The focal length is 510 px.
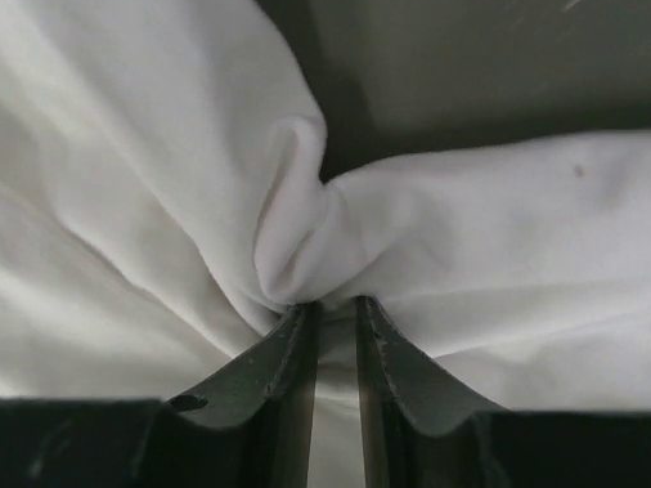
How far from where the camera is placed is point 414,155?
123 mm

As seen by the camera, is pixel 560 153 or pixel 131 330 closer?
pixel 560 153

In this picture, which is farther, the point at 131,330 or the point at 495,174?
the point at 131,330

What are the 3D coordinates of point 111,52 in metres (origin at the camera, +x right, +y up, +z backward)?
(-0.046, 0.041, -0.109)

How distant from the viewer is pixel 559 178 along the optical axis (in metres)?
0.120

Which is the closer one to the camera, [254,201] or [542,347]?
[254,201]

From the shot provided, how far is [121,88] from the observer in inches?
4.41

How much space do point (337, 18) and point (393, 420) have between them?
0.086 meters

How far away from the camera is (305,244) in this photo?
12.7cm

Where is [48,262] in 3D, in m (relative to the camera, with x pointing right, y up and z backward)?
(-0.076, -0.005, -0.141)

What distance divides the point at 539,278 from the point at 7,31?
139 millimetres

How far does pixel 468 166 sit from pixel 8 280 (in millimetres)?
129

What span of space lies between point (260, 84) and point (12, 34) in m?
0.054

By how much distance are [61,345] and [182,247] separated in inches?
2.19

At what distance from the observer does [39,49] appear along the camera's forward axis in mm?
110

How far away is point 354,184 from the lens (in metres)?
0.125

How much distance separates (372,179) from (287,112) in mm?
26

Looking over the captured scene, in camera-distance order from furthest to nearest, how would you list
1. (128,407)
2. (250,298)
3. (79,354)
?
(79,354) → (250,298) → (128,407)

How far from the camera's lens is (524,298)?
0.135 meters

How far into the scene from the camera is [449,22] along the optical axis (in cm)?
10.8

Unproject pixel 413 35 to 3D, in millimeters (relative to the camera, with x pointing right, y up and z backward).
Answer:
(20, 46, -110)

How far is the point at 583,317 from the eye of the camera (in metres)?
0.136

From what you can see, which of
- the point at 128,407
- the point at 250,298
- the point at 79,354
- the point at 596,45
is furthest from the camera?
the point at 79,354
